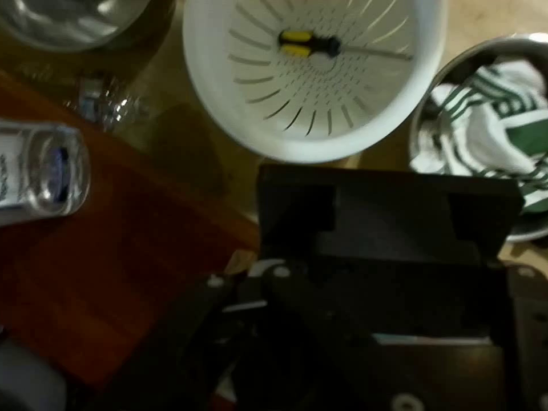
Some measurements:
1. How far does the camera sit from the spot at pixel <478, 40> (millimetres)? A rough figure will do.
528
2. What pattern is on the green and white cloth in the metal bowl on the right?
Striped
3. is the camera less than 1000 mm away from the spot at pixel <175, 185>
Yes
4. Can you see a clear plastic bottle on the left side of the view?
Yes, you can.
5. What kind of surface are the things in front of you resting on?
They are on a tan surface, with a reddish-brown surface to the left.
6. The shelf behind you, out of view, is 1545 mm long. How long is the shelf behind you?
1545 mm
